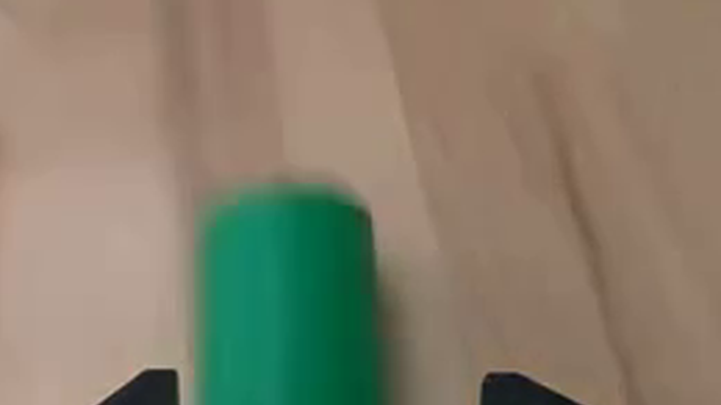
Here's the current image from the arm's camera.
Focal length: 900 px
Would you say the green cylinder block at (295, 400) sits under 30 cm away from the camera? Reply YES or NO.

YES

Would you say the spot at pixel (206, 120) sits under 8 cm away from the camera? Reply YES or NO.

NO

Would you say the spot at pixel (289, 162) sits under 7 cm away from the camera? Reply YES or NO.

NO

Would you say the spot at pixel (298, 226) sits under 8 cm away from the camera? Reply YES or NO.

NO

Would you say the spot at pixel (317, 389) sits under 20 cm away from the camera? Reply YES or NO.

YES

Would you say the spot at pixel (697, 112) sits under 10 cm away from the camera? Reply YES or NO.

NO

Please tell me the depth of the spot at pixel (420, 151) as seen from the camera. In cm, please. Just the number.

18.1

